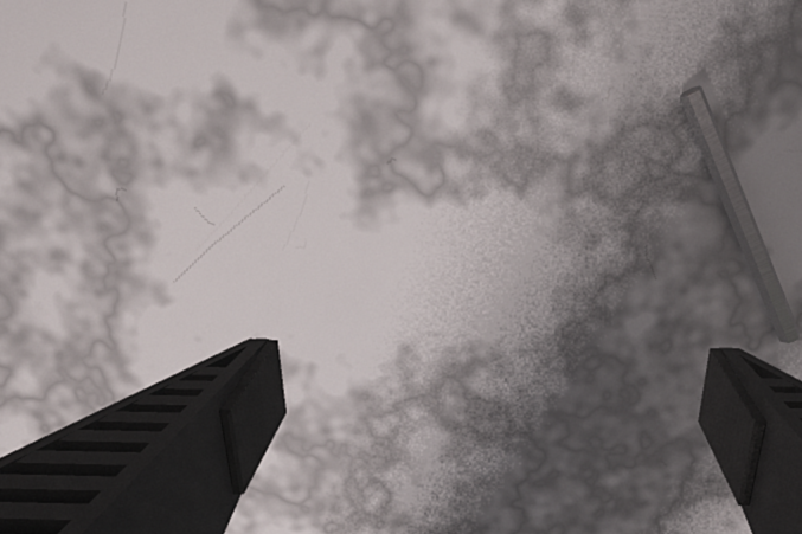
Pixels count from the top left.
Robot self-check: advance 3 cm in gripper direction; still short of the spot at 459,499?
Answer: Yes
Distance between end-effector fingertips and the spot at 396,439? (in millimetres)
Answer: 106
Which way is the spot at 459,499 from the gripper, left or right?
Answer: left
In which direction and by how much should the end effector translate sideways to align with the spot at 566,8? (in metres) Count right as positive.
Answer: +0.017
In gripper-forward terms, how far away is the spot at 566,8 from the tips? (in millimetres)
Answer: 82
